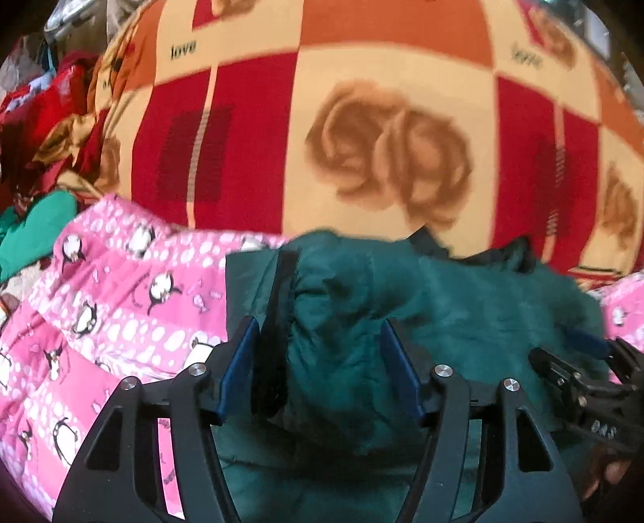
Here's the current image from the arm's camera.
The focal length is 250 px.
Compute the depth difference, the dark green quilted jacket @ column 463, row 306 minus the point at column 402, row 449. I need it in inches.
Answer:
2.5 inches
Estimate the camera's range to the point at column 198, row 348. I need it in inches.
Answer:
7.1 inches
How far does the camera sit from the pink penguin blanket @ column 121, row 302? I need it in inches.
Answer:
8.5 inches
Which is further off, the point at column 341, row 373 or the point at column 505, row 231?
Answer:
the point at column 505, row 231
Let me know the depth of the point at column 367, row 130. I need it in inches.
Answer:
9.8 inches
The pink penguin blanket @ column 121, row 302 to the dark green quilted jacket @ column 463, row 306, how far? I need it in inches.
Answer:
13.2 inches
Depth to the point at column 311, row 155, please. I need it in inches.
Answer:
10.6 inches
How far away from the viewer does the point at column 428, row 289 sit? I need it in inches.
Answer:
6.5 inches
